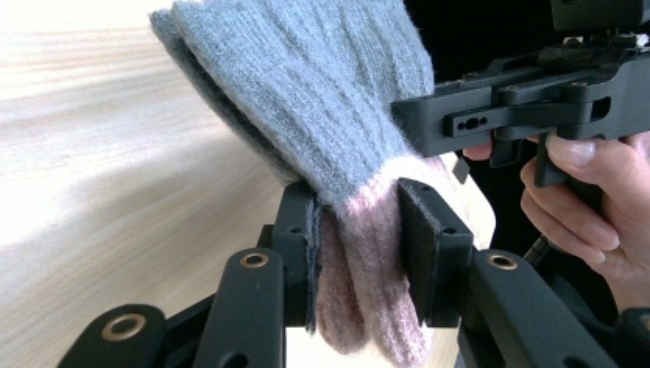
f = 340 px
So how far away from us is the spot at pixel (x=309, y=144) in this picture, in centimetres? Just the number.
9.3
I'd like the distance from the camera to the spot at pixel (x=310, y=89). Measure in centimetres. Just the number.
10.0
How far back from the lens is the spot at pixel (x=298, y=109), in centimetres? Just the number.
9.5
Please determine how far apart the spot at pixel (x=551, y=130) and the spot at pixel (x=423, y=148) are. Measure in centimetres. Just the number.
5.8
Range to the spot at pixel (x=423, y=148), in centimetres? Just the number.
12.8
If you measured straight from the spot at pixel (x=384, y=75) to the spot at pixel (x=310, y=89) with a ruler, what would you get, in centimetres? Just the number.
4.3
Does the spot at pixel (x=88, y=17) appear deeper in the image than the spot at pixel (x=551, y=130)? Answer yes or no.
Yes.
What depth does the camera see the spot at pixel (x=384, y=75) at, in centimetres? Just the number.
13.0
